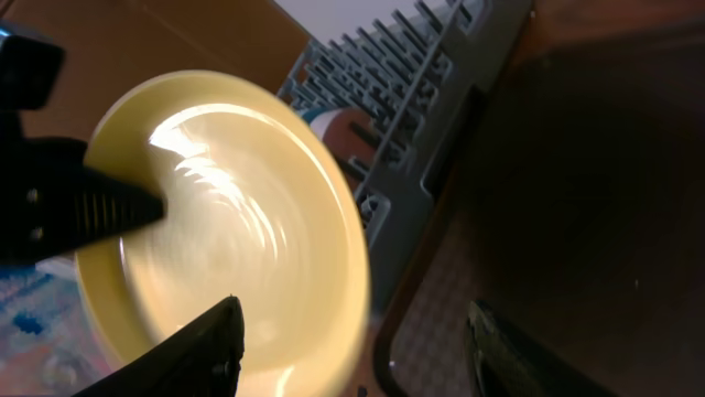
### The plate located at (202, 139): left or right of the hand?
That's left.

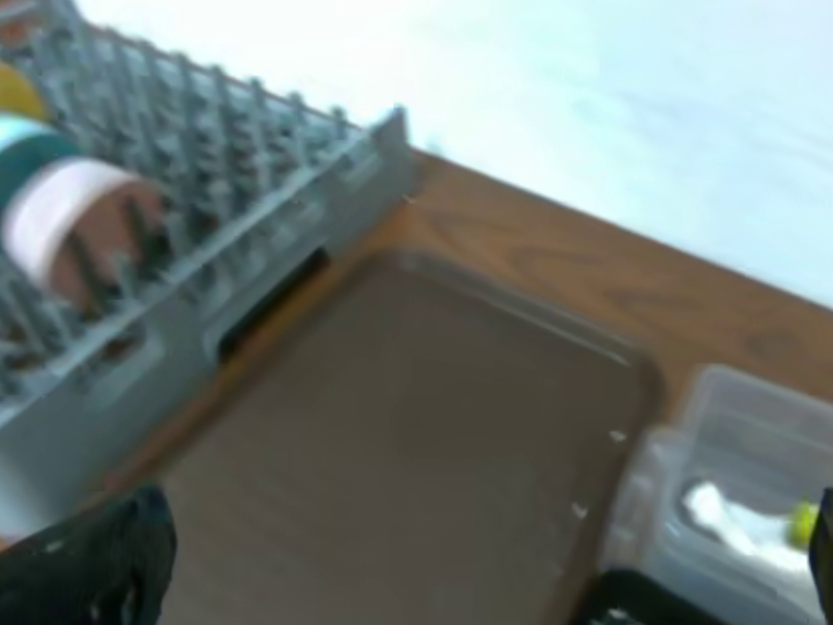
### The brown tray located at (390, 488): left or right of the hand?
That's left.

